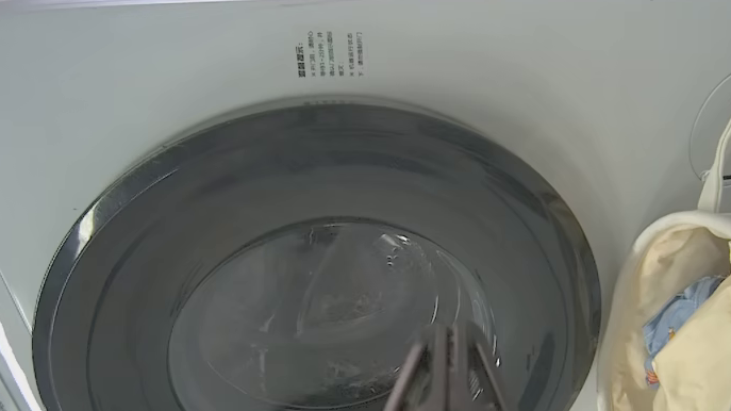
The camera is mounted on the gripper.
- Estimate depth: the door near column 317, row 319. I need it in cm. Number only.
= 50.8
- Estimate the distance from the camera to the spot at column 7, row 301. I need it in cm. Number only.
= 44.6
- depth from camera for the spot at column 30, row 93
I need it in cm. Number only.
= 38.8
- What's the distance from my viewpoint to the spot at column 511, row 183? I need it in cm. Number only.
= 38.6
